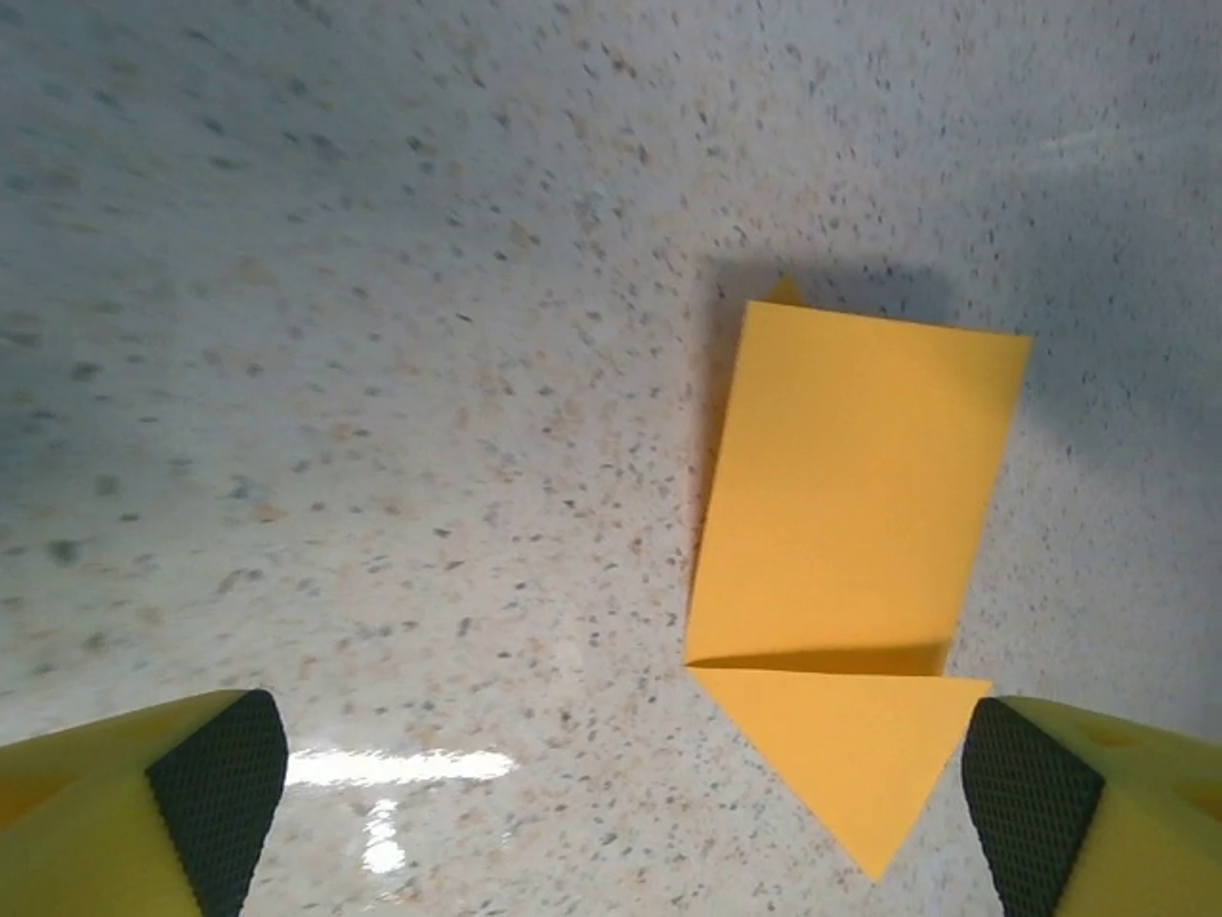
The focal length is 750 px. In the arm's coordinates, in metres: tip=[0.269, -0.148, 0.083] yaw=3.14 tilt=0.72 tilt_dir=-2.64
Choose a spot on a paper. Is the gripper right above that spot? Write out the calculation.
Paper: at (863, 434)
Going straight down, the gripper lands at: (405, 584)
Offset right in the picture ≈ 0.125 m
Offset up in the picture ≈ 0.023 m
Picture right, in the arm's axes = (cos(yaw), sin(yaw)) = (cos(3.14), sin(3.14)) = (-1.000, 0.002)
Picture up, in the arm's axes = (-sin(yaw), cos(yaw)) = (-0.002, -1.000)
Move = offset right × picture right + offset up × picture up = 0.125 × (-1.000, 0.002) + 0.023 × (-0.002, -1.000) = (-0.125, -0.023) m
Target = tip + move = (0.269, -0.148) + (-0.125, -0.023) = (0.144, -0.171) m
Distance to move = √((-0.125)² + (-0.023)²) = 0.127 m
Lined up (within 0.02 m)? 0.127 ≥ 0.02, so no
